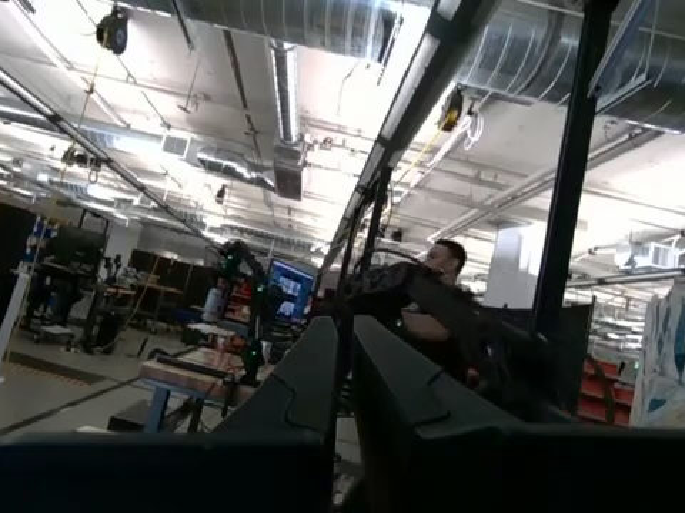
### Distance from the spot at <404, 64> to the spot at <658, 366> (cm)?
roughly 191.3 cm

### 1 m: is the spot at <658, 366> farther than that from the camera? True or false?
true

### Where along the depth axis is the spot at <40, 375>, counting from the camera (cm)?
roughly 353.8 cm

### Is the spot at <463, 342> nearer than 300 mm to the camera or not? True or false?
false

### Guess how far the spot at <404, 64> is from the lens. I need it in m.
roughly 2.407 m

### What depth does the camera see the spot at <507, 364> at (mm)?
roughly 472 mm

